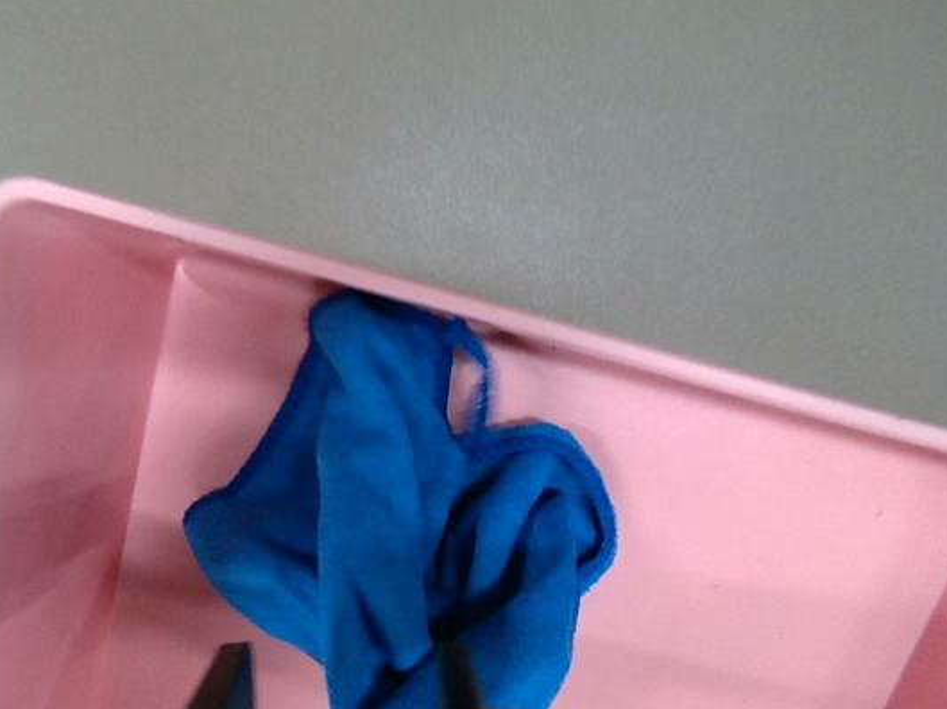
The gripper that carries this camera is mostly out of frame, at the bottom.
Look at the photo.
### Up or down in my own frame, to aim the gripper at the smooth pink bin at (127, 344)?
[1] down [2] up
[2]

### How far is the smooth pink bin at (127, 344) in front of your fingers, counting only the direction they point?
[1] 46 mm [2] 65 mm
[2]

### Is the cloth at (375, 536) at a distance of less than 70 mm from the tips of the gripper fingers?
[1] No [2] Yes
[2]

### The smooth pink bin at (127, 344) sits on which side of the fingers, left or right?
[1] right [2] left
[2]

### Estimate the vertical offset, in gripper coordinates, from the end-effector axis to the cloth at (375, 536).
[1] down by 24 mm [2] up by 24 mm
[2]

